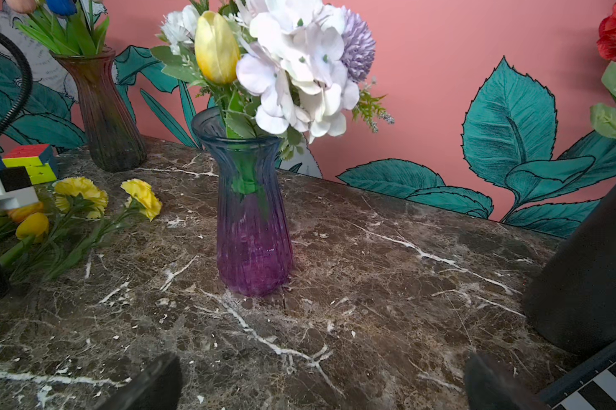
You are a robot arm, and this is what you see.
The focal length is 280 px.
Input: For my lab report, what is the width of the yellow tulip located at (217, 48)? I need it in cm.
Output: 3.1 cm.
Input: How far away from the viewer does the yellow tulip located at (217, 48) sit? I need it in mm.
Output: 202 mm.
